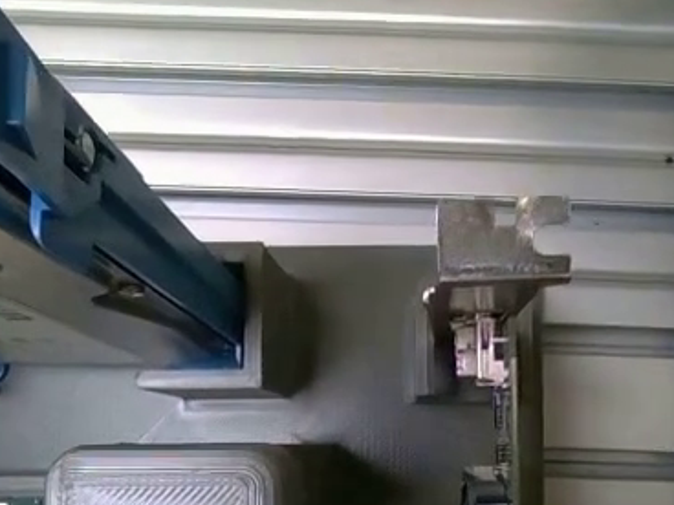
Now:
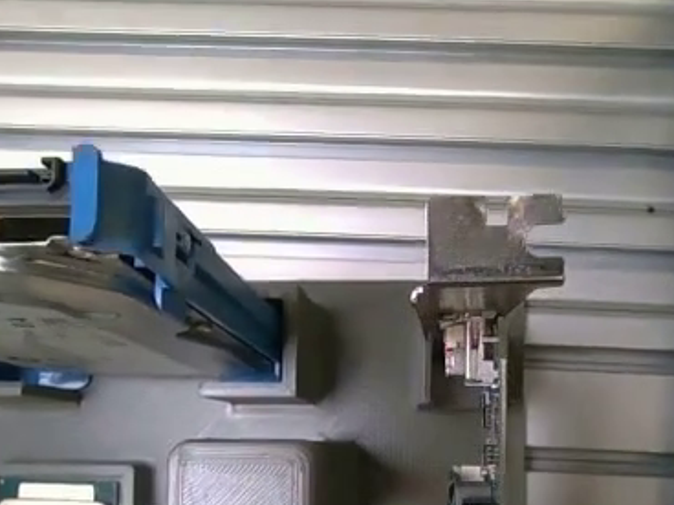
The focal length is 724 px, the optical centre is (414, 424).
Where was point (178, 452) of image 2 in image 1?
[56, 465]
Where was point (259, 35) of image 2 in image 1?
out of view
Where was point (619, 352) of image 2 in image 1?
[641, 334]
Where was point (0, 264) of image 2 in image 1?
out of view
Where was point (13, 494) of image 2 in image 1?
out of view
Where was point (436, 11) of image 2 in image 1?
out of view
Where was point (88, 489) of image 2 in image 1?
out of view
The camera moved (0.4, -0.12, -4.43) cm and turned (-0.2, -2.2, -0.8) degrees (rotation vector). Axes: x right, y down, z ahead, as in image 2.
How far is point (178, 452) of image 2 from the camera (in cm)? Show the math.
Same point in image 1: (56, 465)
Lens distortion: small
Without the rotation = (56, 465) rotated by (0.2, 2.2, 0.8) degrees = (90, 457)
Disparity in x = 90 - 178 = -88 px
Pixels from centre = 90 - 414 = -324 px
Depth = (focal length × move right - pixels from centre × move ahead) / disparity = (724 × 0.4 - (-324) × (-4.43)) / (-88) = (289.6 - 1435.32) / (-88) = -1145.72 / (-88) = 13.0 cm
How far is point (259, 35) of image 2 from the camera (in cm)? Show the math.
Same point in image 1: out of view, so can't triangulate
Estimated depth ≈ 27.8 cm
